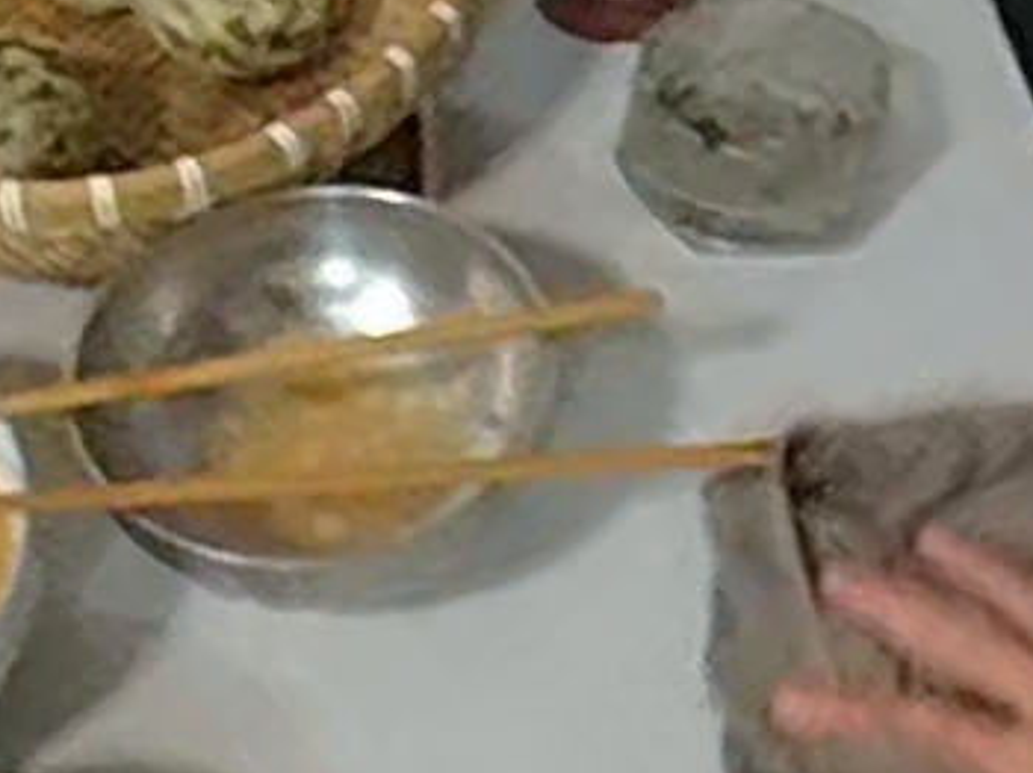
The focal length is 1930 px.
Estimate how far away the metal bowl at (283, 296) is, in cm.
62.8
